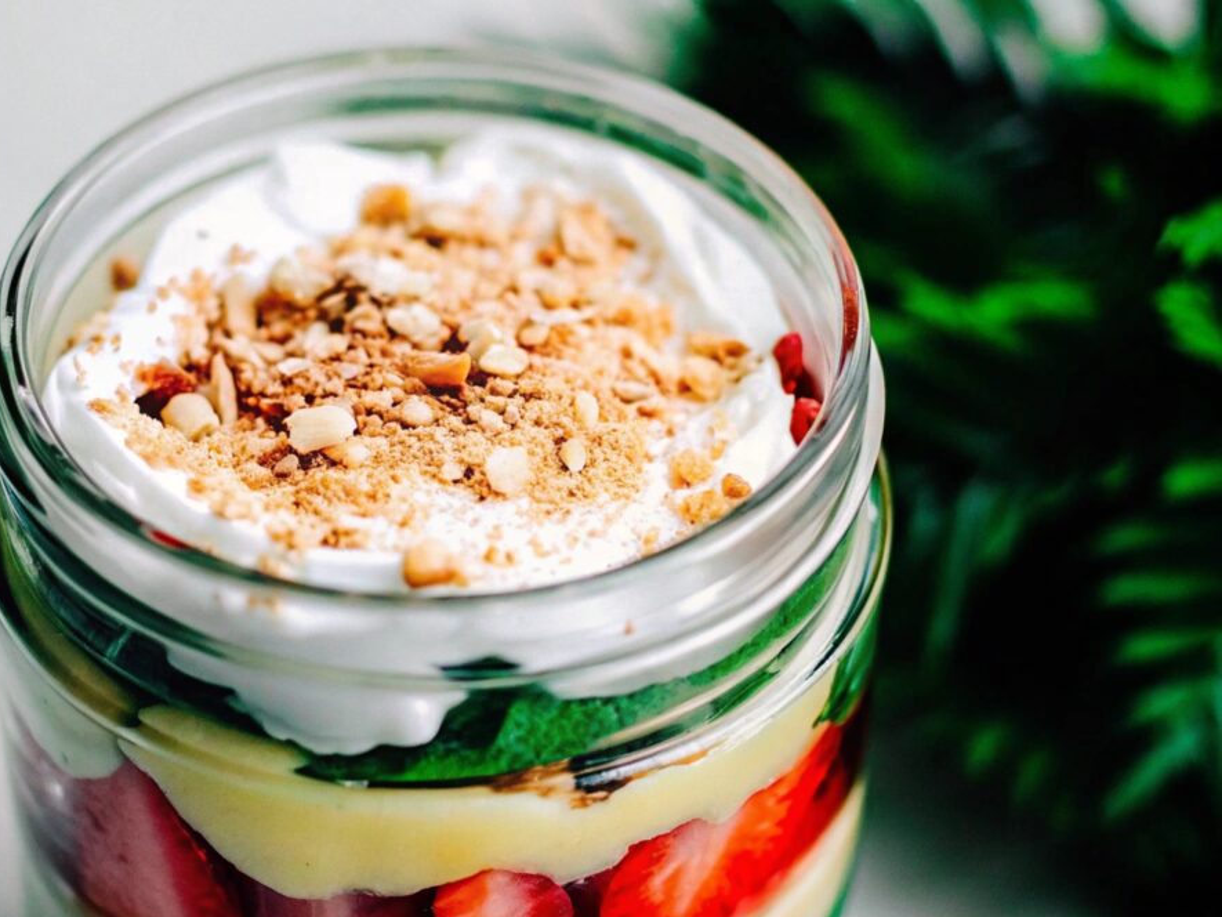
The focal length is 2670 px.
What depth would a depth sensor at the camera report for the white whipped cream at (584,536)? 23.4 cm
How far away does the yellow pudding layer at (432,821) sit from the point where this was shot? 22.6 cm
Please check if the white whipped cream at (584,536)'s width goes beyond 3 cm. yes
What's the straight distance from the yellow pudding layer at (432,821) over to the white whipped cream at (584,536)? 2.8 cm
